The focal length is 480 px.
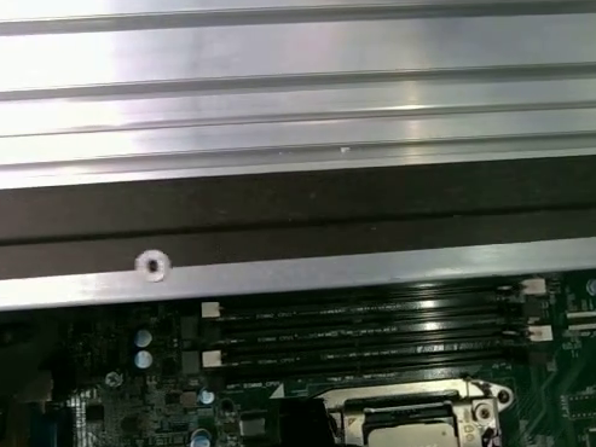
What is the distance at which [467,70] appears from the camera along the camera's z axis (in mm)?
270

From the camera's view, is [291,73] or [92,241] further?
[291,73]

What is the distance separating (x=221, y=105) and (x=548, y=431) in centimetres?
22.5

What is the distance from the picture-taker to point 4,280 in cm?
6.9

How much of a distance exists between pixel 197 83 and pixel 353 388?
0.571 feet

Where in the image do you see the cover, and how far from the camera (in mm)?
(401, 400), 217 mm

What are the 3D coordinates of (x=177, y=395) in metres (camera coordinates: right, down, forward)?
(-0.054, 0.077, 0.209)

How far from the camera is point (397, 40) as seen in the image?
0.27m

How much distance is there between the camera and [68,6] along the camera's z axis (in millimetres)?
255

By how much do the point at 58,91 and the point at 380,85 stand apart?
173 mm

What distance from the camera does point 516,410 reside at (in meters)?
0.22

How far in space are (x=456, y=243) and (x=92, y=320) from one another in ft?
0.60

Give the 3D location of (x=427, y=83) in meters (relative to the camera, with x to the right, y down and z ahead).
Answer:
(0.071, -0.077, 0.269)

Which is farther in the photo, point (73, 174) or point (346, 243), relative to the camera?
point (73, 174)

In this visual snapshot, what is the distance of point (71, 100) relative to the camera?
250mm

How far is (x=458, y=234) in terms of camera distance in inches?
3.05

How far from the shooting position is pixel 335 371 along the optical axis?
217mm

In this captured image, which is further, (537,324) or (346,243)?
(537,324)
